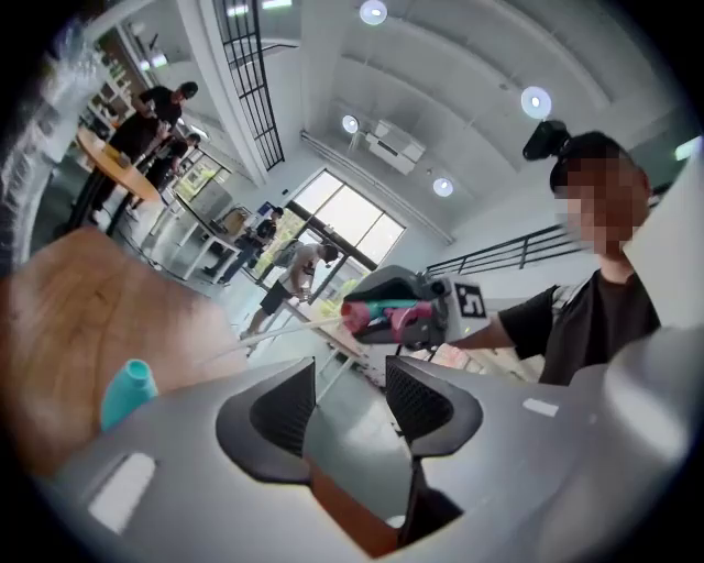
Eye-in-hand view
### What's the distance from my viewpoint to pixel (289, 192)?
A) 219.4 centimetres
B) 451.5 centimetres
B

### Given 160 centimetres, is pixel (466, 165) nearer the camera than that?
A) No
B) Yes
A

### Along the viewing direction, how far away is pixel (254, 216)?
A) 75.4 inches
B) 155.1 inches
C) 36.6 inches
B

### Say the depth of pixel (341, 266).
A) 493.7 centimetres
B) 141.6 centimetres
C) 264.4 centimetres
A

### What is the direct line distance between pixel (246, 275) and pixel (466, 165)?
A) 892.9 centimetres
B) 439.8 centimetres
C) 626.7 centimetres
C

